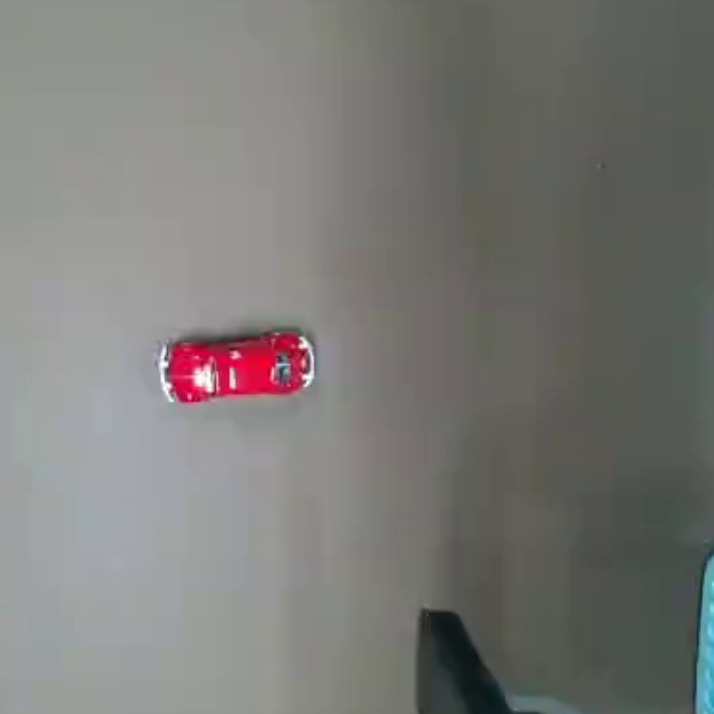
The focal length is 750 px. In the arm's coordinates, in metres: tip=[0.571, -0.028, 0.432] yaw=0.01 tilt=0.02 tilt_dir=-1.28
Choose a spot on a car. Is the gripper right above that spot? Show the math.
Car: pixel (236, 370)
Spot straight below the gripper: (243, 372)
Gap right in the image ≈ -0.006 m
Gap up in the image ≈ 0.002 m
Image right, in the arm's axes = (cos(yaw), sin(yaw)) = (cos(0.01), sin(0.01)) = (1.000, 0.010)
Image up, in the arm's axes = (-sin(yaw), cos(yaw)) = (-0.010, 1.000)
Move = gap right × image right + gap up × image up = -0.006 × (1.000, 0.010) + 0.002 × (-0.010, 1.000) = (-0.006, 0.002) m
Goal = tip + move = (0.571, -0.028) + (-0.006, 0.002) = (0.565, -0.026) m
Length of the move = √((-0.006)² + 0.002²) = 0.006 m
Lined up (within 0.02 m)? 0.006 < 0.02, so yes
